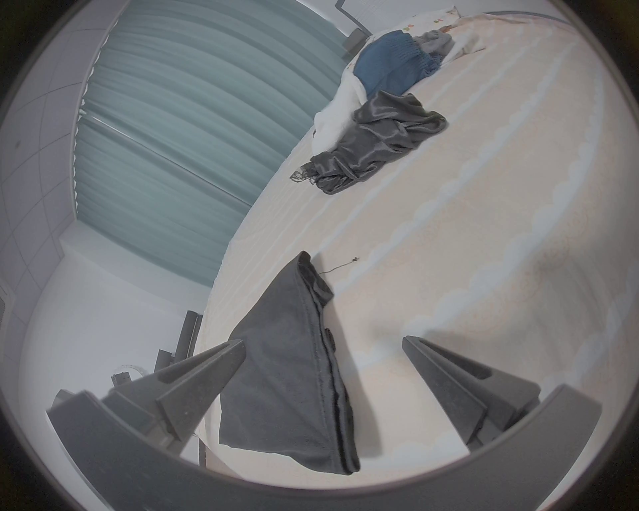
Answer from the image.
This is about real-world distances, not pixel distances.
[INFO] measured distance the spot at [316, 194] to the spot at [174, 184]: 182.6 cm.
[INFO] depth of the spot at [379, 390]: 10.1 cm.
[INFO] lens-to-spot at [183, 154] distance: 116.5 cm.
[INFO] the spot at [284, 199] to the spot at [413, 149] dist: 43.0 cm.
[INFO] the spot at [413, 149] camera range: 17.5 cm.
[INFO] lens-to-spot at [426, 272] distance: 11.5 cm.
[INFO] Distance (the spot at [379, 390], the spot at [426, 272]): 9.2 cm.
